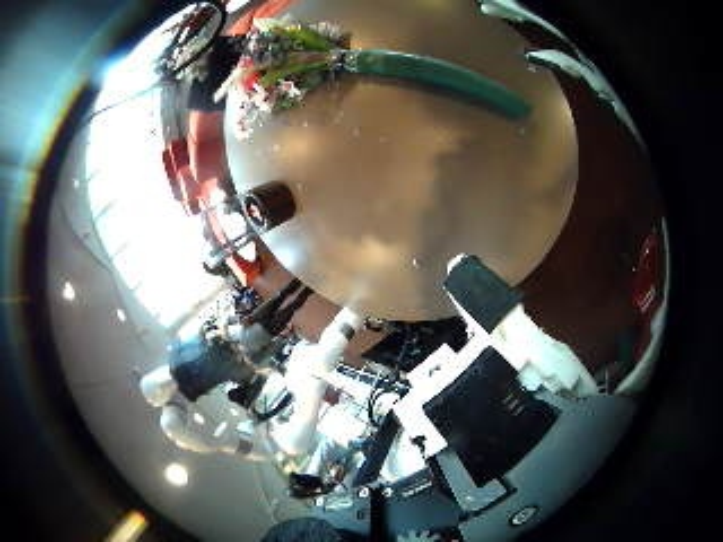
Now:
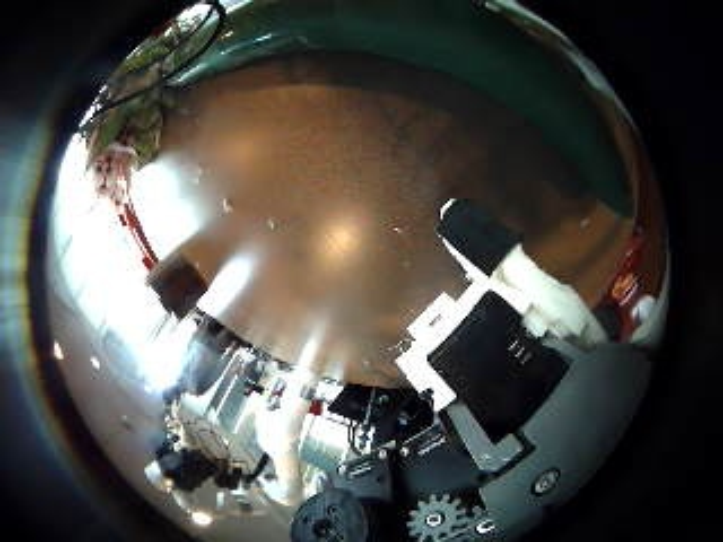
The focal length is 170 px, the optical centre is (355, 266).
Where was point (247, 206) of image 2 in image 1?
[373, 131]
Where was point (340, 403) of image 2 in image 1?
[374, 351]
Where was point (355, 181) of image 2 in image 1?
[425, 120]
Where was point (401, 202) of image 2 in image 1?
[441, 127]
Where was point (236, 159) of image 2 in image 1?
[373, 110]
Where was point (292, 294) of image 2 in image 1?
[381, 187]
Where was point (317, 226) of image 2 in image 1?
[408, 139]
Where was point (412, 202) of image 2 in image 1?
[444, 127]
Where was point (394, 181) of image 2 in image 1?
[438, 120]
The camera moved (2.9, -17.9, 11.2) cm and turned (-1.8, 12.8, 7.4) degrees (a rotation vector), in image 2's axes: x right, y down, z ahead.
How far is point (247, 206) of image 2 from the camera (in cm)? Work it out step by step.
Match in image 1: (373, 131)
Lens distortion: too large to triangulate
Estimated depth ~ 10.7 cm
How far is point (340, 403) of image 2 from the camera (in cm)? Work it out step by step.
Match in image 1: (374, 351)
Lens distortion: too large to triangulate
Estimated depth ~ 49.6 cm
